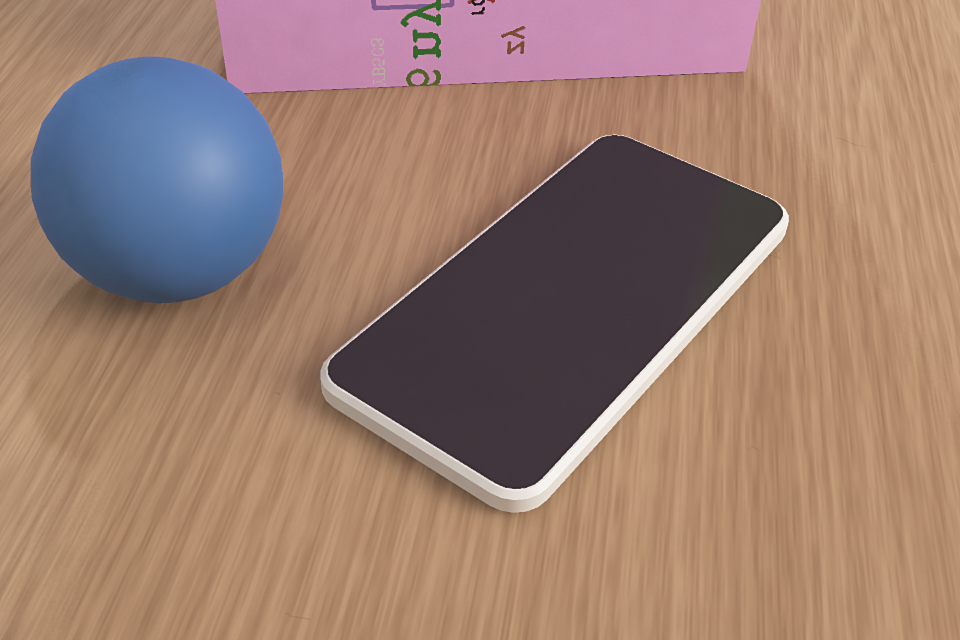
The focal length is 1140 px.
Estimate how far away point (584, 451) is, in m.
0.284
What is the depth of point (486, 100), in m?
0.406
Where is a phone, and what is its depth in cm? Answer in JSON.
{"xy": [553, 319], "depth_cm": 31.3}
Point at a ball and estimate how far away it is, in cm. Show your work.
Location: (156, 179)
Opposite edges: (35, 143), (278, 216)
Span in the image = √((278 - 35)² + (216 - 143)²) = 254 px
Real span ≈ 6.4 cm
Depth = focal length × real span / span in the image = 1140 × 6.4 / 254 = 28.7 cm
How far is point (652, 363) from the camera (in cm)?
30.3
